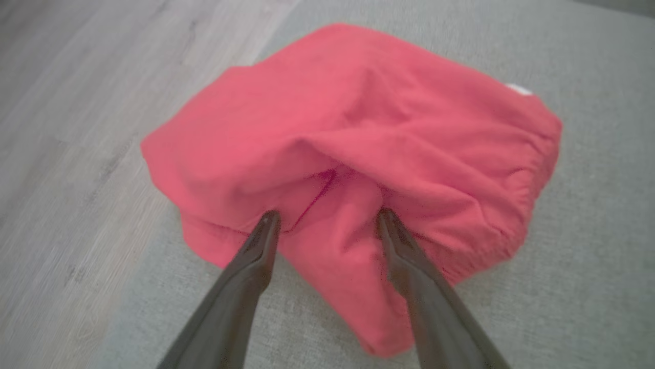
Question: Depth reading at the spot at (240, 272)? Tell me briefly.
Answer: Maybe 2.9 inches.

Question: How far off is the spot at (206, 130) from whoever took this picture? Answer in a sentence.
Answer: The spot at (206, 130) sits about 4.8 inches away.

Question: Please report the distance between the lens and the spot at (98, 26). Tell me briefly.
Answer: 31.3 inches.

